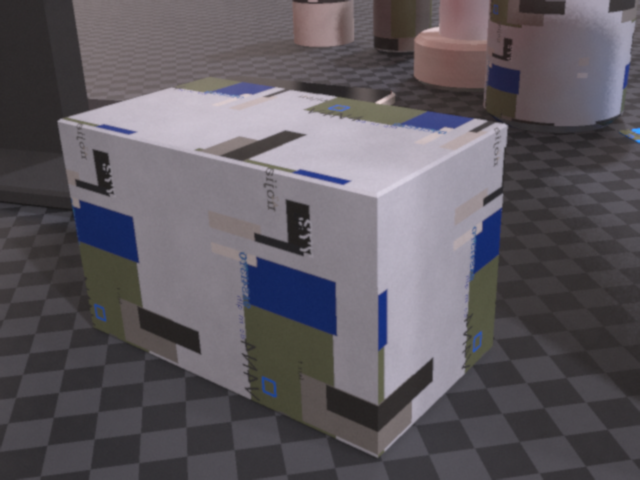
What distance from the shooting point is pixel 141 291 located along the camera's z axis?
0.265m

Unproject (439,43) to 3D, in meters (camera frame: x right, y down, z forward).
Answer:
(0.088, -0.145, 0.588)

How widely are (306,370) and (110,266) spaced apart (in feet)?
0.280

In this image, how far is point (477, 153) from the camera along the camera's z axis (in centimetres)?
22.8

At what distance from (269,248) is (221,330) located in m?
0.040

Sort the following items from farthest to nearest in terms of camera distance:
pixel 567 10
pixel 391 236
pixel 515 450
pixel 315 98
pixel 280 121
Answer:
pixel 567 10, pixel 315 98, pixel 280 121, pixel 515 450, pixel 391 236

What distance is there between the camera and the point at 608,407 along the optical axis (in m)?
0.241

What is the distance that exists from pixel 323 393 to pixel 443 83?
41.1cm

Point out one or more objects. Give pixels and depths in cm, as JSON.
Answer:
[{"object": "box", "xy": [293, 245], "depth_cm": 21.3}]

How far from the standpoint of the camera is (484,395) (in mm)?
248

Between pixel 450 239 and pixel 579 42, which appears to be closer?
pixel 450 239

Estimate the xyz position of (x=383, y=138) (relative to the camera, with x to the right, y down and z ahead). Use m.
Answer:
(0.018, -0.029, 0.230)

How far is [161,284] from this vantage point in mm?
257

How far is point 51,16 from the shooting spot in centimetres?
42.5

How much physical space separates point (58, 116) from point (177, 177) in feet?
0.792

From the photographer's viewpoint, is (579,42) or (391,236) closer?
(391,236)

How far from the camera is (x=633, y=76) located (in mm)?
619

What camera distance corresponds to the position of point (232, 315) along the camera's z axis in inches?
9.44
